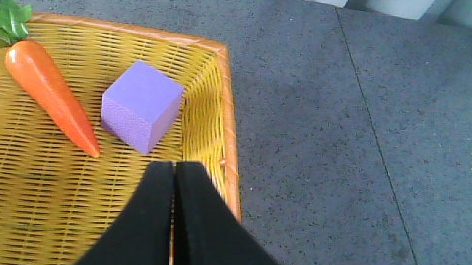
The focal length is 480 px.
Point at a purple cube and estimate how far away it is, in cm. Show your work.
Location: (143, 99)
Opposite edges: (119, 136), (162, 72)
Span in pixels = sqrt((162 - 119)^2 + (136 - 72)^2) = 77 px
Real span ≈ 8.0 cm
Depth = focal length * real span / span in pixels = 480 * 8.0 / 77 = 49.9 cm
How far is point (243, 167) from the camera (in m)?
0.538
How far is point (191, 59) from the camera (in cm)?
55.7
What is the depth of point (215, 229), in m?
0.081
